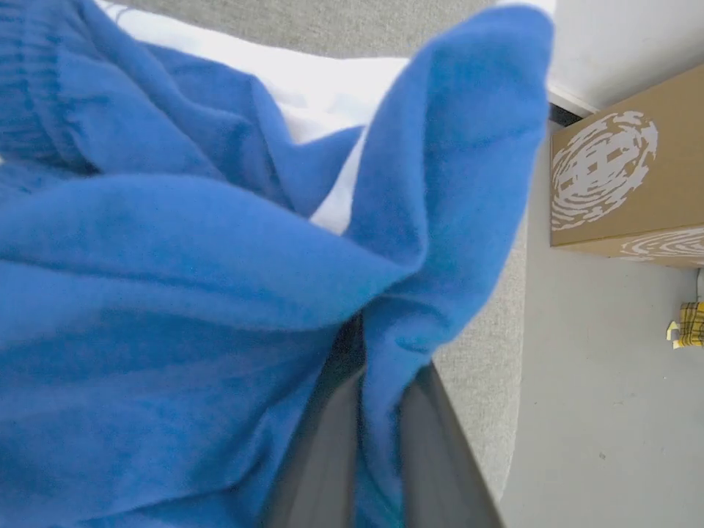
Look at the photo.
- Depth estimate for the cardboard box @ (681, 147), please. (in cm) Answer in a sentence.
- The range from the camera to the cardboard box @ (681, 147) is 54.0 cm.
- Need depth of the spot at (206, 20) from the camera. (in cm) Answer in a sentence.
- The spot at (206, 20) lies at roughly 15.5 cm from the camera.
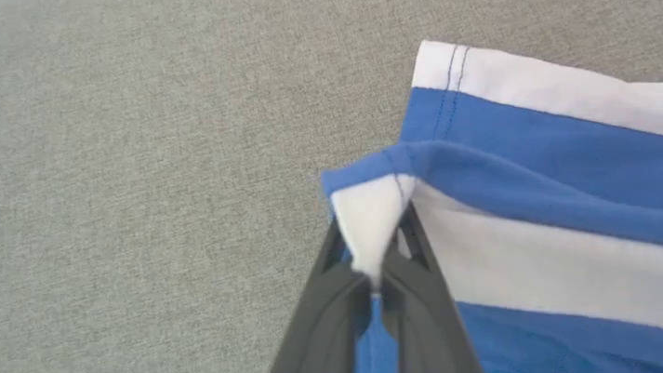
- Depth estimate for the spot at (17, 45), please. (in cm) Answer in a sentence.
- The range from the camera to the spot at (17, 45) is 28.3 cm.
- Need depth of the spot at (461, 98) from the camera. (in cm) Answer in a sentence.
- The spot at (461, 98) lies at roughly 19.3 cm from the camera.
